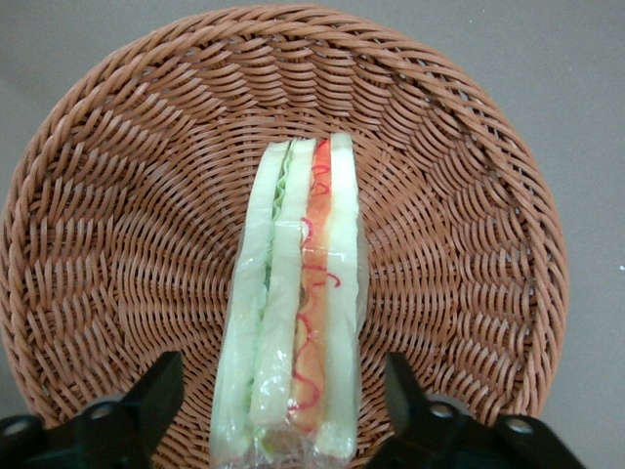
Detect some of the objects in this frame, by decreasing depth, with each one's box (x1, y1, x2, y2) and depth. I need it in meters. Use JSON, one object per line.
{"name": "brown wicker basket", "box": [0, 5, 567, 467], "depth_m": 0.236}
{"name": "wrapped sandwich", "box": [210, 134, 368, 468], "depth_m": 0.123}

